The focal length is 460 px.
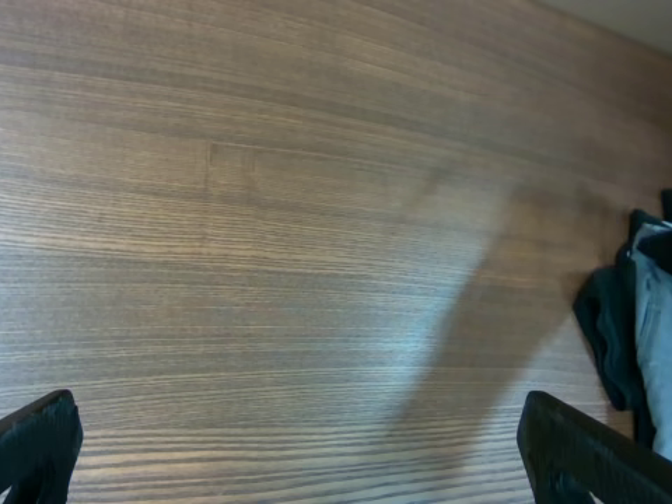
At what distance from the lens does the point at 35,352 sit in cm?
28.0

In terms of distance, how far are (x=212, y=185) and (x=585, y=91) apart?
0.52 m

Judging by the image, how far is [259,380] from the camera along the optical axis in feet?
1.13

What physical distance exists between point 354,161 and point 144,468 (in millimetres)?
301

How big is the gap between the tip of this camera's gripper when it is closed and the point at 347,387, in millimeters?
291

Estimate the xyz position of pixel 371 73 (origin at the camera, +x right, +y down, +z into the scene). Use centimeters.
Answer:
(3.5, -17.8, 45.7)

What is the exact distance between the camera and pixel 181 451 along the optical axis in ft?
1.01

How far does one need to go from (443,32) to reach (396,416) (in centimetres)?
41.0

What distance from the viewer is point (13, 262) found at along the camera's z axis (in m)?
0.28

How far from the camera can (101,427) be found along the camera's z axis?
288 mm

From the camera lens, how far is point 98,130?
12.84 inches

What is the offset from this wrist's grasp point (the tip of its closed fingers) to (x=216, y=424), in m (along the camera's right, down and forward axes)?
(-0.079, 0.091, 0.227)

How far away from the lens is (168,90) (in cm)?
35.7

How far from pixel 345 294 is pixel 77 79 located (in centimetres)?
26.9

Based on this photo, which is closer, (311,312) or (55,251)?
(55,251)

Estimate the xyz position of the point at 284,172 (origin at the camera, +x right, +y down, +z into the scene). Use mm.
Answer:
(-44, -68, 389)

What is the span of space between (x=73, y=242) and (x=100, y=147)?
0.245 feet

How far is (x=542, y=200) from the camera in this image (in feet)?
1.74

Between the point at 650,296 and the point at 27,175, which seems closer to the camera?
the point at 27,175

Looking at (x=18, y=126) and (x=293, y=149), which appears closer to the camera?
(x=18, y=126)

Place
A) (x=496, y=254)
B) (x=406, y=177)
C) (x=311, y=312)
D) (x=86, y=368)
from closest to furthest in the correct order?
(x=86, y=368) → (x=311, y=312) → (x=406, y=177) → (x=496, y=254)

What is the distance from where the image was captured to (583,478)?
7.8cm

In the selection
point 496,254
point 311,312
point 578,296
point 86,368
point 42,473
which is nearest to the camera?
point 42,473

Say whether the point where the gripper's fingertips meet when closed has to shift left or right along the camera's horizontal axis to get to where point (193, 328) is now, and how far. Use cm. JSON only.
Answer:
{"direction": "left", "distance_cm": 9.7}

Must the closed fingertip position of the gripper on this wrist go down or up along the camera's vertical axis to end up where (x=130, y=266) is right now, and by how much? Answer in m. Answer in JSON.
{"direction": "up", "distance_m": 0.023}

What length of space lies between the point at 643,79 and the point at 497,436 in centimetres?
57.0

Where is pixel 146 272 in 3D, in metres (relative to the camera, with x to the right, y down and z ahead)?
(-0.138, 0.015, 0.322)
